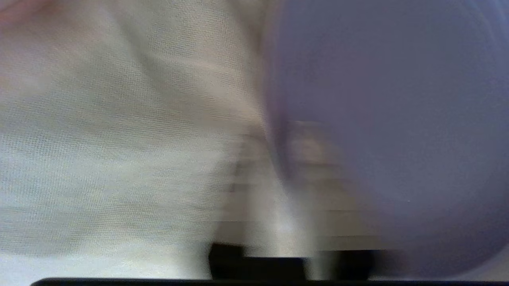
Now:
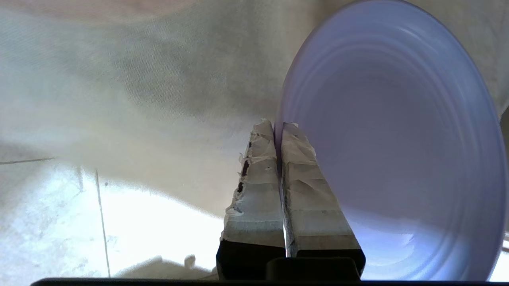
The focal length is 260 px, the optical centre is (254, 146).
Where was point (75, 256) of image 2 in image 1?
out of view
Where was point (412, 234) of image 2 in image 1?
out of view
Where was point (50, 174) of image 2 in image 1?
out of view
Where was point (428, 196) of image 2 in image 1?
out of view
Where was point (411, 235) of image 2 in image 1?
out of view
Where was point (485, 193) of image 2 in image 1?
out of view
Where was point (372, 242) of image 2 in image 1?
out of view
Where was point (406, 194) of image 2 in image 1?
out of view
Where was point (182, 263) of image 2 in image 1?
out of view
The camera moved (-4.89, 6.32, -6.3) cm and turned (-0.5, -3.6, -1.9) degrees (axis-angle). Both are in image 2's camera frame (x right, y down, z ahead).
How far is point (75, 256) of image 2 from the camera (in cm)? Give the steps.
Match in image 1: out of view, so can't triangulate
Depth ≈ 53.3 cm
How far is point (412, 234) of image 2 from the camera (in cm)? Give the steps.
Match in image 1: out of view, so can't triangulate
Depth ≈ 19.0 cm
